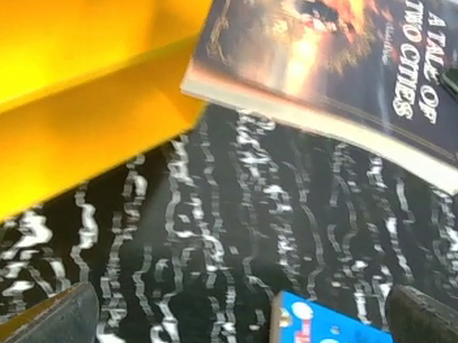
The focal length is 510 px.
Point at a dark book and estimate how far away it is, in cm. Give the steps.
Location: (320, 43)
Endpoints: (211, 5), (449, 95)
Apparent span = √((449 - 211)² + (95 - 5)²) = 254 px
True span ≈ 17.2 cm
Depth = focal length × true span / apparent span = 510 × 17.2 / 254 = 34.5 cm
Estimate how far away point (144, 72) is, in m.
0.649
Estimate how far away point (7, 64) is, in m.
0.363
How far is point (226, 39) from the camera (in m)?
0.315
